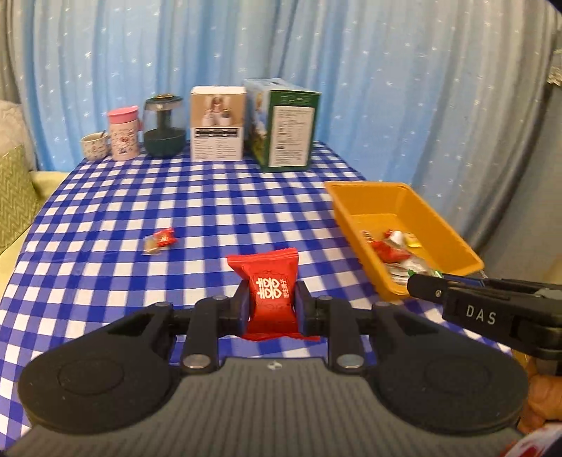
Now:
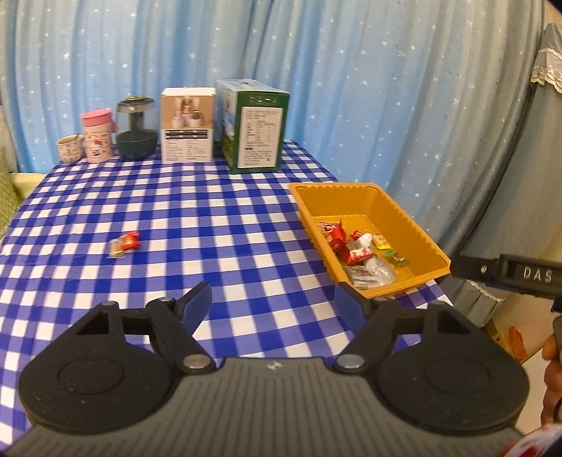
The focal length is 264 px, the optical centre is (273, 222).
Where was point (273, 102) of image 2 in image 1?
[305, 102]
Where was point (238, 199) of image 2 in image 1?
[272, 197]
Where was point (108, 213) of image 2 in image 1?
[140, 210]
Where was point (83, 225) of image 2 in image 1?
[114, 222]
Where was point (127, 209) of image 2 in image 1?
[159, 206]
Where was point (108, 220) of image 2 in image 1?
[139, 217]
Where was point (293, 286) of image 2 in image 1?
[332, 283]
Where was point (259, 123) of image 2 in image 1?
[291, 122]
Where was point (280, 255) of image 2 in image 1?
[317, 252]
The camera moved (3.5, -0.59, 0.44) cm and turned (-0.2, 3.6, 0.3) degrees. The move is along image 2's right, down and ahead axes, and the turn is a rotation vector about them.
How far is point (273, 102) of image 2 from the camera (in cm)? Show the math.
Match in image 1: (305, 102)
Lens distortion: too large to triangulate
Depth by eye ≈ 54.1 cm
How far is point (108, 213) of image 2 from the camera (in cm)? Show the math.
Match in image 1: (140, 210)
Lens distortion: too large to triangulate
Depth by eye ≈ 43.3 cm
